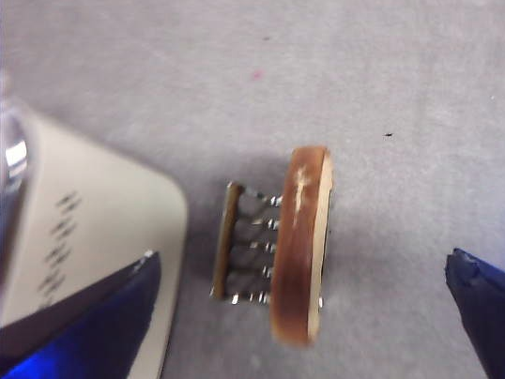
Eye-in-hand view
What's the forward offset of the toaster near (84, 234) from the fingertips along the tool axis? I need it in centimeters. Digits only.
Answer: 9.5
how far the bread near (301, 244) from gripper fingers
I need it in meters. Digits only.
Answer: 0.066
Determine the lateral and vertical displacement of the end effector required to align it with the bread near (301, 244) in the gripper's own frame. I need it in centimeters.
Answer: left by 0.2, then down by 2.6
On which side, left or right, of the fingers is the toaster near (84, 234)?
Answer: left
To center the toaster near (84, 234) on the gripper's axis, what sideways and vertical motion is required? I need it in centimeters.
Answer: left by 12.2, then down by 4.0
